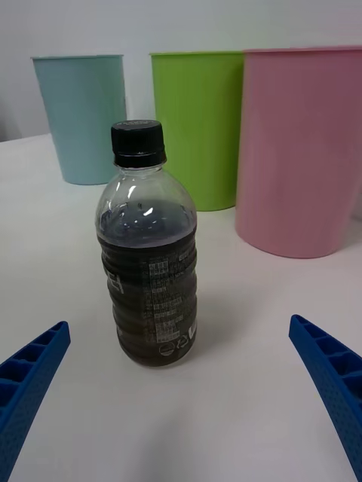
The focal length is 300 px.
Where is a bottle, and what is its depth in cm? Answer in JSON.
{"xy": [148, 248], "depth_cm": 17.8}
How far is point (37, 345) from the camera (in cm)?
12.2
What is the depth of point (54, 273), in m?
0.35
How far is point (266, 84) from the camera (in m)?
0.29
